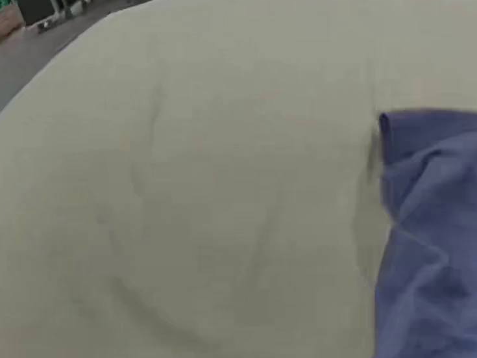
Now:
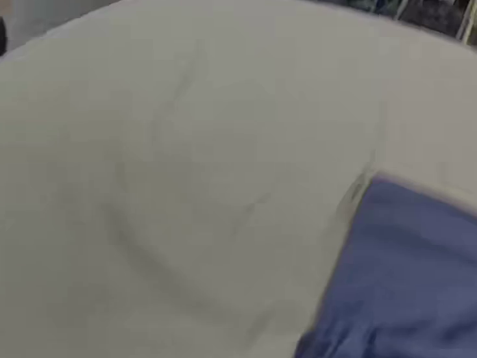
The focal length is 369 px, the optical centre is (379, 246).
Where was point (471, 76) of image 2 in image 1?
[442, 4]
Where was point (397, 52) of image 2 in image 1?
[359, 3]
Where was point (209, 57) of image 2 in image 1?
[169, 74]
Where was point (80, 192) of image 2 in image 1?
[90, 266]
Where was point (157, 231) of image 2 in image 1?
[180, 281]
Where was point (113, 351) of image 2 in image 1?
out of view
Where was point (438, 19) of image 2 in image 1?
out of view
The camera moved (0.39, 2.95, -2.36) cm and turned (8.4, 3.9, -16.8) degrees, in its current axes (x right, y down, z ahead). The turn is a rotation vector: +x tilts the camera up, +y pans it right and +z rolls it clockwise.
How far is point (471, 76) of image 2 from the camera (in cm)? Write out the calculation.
In image 1: (442, 4)
Lens distortion: too large to triangulate
Estimated depth: about 75.7 cm
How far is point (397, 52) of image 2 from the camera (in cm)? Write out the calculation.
In image 1: (359, 3)
Lens distortion: too large to triangulate
Estimated depth: about 74.5 cm
